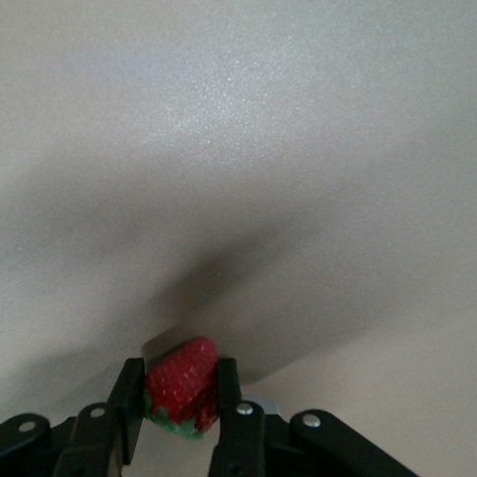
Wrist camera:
Could you tell me whether the strawberry would fit into a gap 44 mm wide? Write 1 for yes and 0 for no. Answer: 1
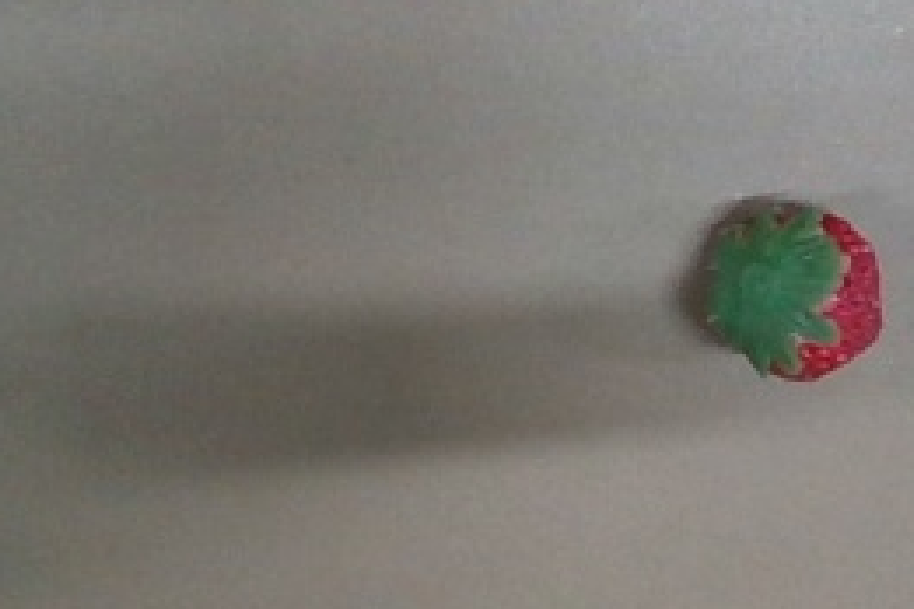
Could you tell me whether the small red strawberry would fit into a gap 19 mm wide? Write 1 for yes and 0 for no. Answer: 0
